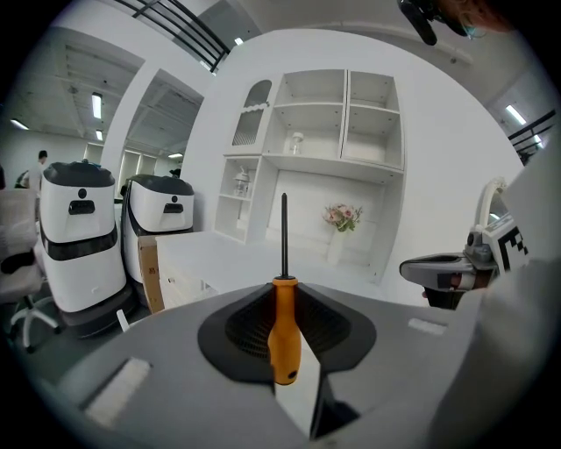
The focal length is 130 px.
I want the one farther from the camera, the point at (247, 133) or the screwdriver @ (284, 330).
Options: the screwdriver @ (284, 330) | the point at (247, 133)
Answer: the point at (247, 133)
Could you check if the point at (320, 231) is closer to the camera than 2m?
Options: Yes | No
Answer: Yes
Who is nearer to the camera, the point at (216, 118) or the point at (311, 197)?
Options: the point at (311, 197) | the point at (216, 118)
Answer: the point at (311, 197)
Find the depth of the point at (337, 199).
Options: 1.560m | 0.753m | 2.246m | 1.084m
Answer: 0.753m
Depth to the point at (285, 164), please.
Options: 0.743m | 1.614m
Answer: 0.743m
